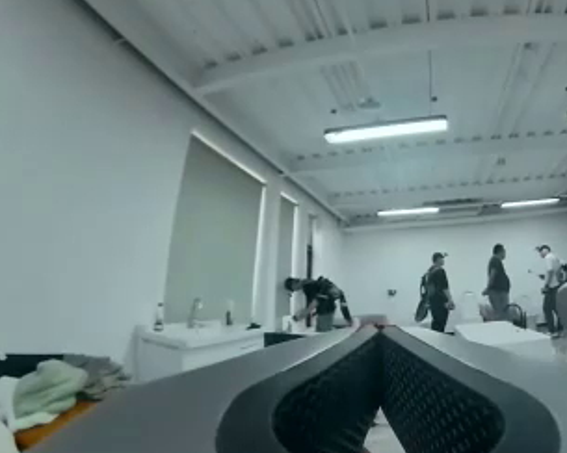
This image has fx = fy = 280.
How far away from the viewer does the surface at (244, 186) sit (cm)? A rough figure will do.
342 centimeters.
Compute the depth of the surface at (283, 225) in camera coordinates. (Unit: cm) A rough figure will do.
435 centimeters.
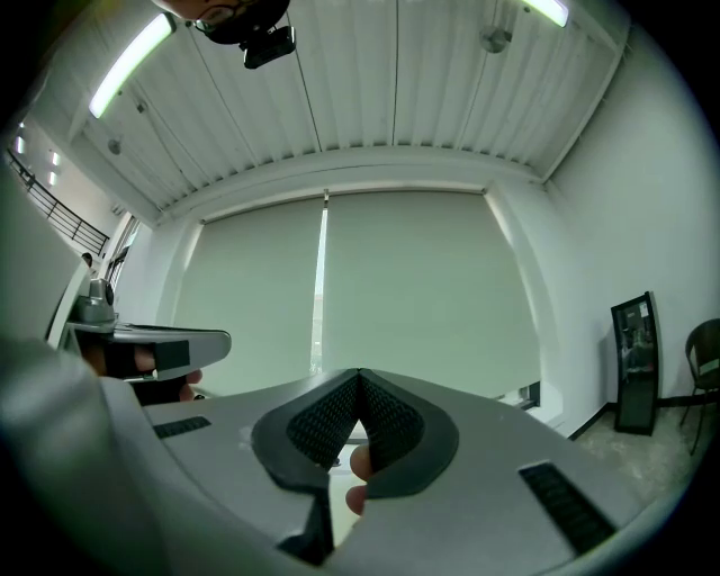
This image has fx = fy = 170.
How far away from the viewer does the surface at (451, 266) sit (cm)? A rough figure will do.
118 centimeters.
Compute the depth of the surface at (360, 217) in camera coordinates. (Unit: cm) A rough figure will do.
138 centimeters.
